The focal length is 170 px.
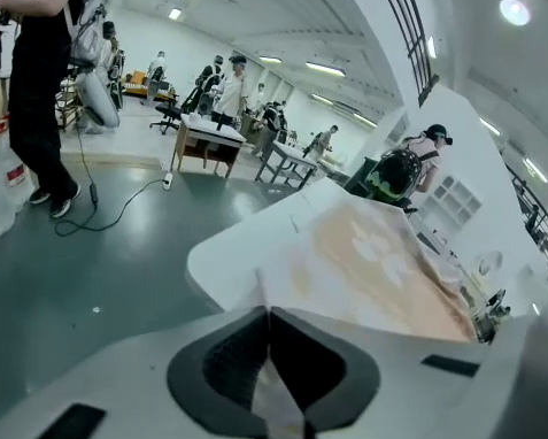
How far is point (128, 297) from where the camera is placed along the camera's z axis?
1.964 feet

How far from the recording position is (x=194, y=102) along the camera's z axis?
2.72m

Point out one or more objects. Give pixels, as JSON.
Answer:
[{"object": "uncovered table", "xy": [228, 264]}, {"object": "cloth", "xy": [371, 264]}]

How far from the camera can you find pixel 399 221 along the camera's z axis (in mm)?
516

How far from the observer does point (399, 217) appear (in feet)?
1.70
